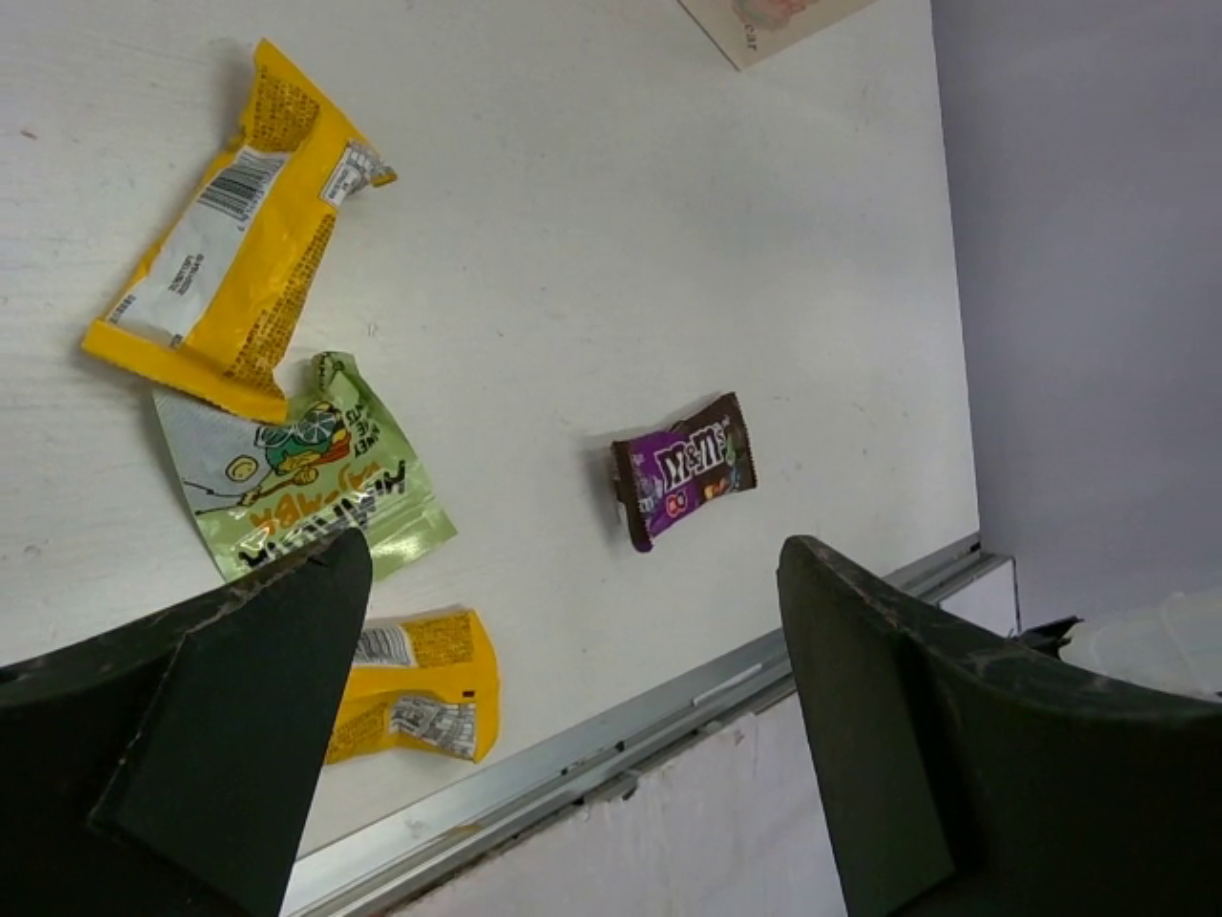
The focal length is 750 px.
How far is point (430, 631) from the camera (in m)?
0.311
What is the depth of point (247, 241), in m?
0.254
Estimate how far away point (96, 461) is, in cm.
24.4
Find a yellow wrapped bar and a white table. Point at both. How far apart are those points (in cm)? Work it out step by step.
Yellow wrapped bar: pixel (239, 230), depth ~ 25.4 cm
White table: pixel (573, 230), depth ~ 39.3 cm
Difference in the image plane ~ 11.8 cm
Depth difference = 39.3 - 25.4 = 13.9 cm
Total distance = sqrt(difference in the image plane**2 + depth difference**2) = sqrt(11.8**2 + 13.9**2) = 18.2 cm
